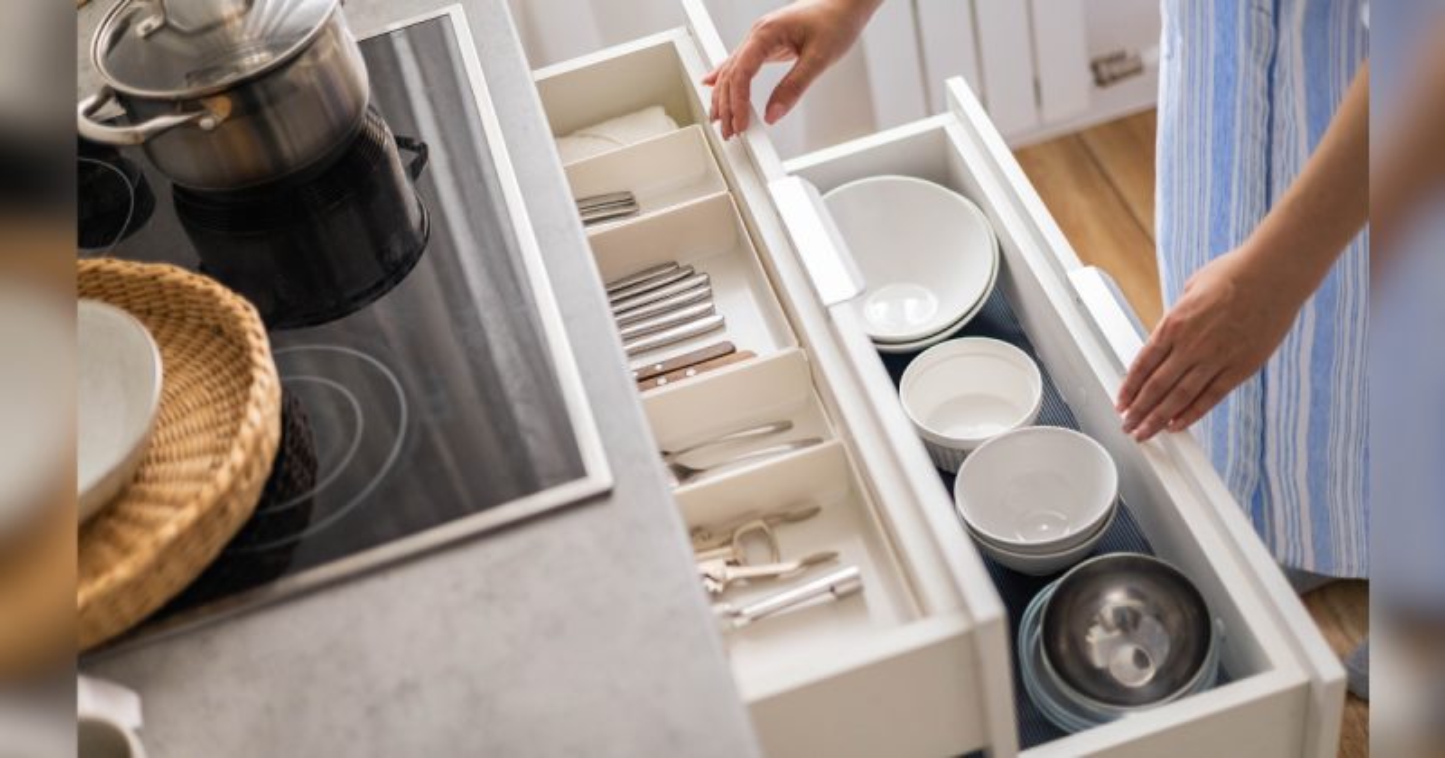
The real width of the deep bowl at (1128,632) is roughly 0.15 m.
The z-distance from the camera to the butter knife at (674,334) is 2.00 m.
